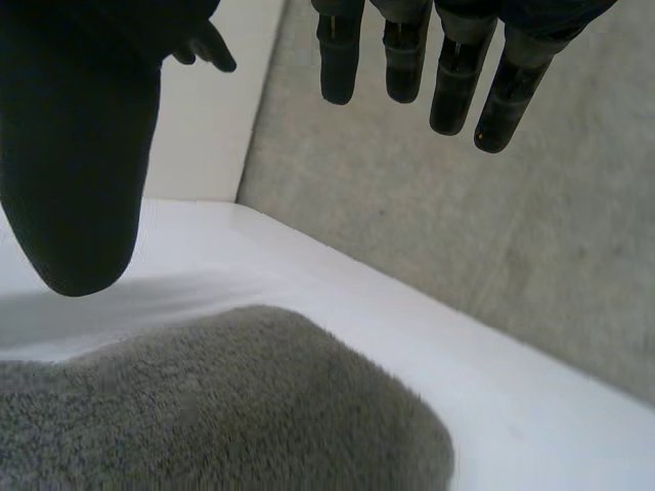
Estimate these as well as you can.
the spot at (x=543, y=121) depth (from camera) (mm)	561
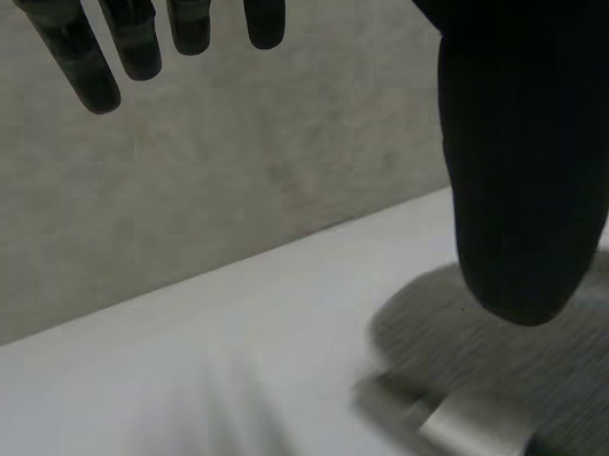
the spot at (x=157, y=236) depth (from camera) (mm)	626
